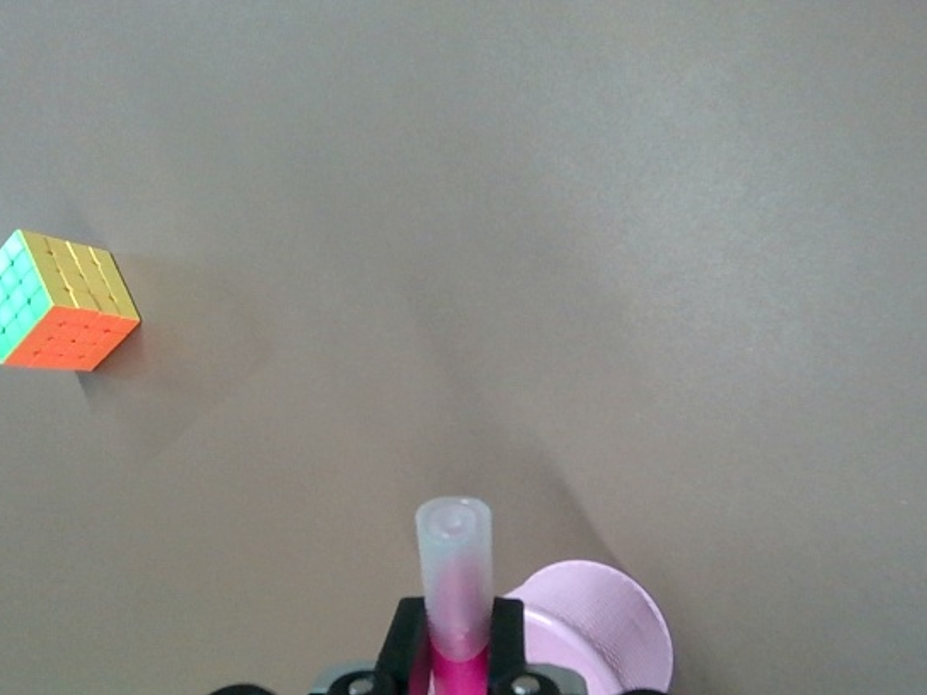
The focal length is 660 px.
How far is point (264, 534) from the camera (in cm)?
39.0
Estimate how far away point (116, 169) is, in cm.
44.2
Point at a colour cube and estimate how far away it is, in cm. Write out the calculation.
Location: (57, 302)
Endpoints: (49, 369), (60, 238)
Size in the image = √((60 − 49)² + (369 − 238)²) = 131 px
Actual size ≈ 8.3 cm
Depth = focal length × actual size ÷ size in the image = 660 × 8.3 ÷ 131 = 41.8 cm
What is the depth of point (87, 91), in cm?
45.3
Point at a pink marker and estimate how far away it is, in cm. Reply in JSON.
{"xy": [457, 581], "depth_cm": 14.1}
